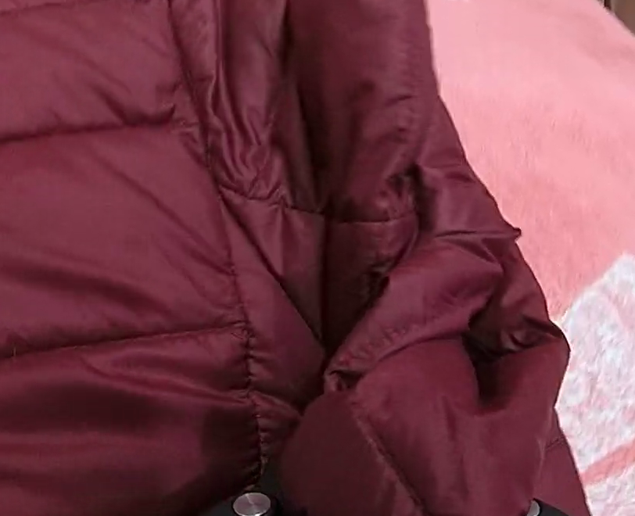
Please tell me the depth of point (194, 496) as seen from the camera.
13.0 cm
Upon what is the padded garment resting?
It is resting on a soft pink blanket with a pale patterned area.
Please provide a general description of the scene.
A shiny maroon quilted garment fills most of the view, with its fabric bunched into folds toward the right. It lies on a soft pink surface that has a whitish patterned area. Parts of a dark gripper are visible along the bottom edge.
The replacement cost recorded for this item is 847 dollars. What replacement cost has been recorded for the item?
847 dollars.
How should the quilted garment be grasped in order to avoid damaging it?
It should be gripped gently by a fold of the fabric, without pulling sharply on the seams.
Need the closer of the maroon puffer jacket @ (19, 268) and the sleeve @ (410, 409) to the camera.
The sleeve
